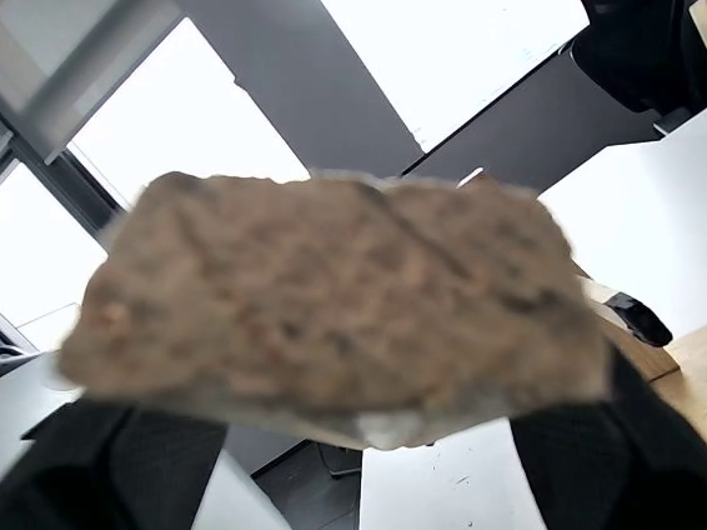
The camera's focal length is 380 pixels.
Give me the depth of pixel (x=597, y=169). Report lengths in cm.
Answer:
~81.5 cm.
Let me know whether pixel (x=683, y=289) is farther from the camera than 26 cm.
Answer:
Yes.
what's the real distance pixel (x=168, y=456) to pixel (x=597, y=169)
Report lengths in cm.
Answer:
~95.7 cm.
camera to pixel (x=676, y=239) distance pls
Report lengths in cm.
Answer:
~45.5 cm.
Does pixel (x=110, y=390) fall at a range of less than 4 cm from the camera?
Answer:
No.
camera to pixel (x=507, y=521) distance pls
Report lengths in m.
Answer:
~0.287 m.
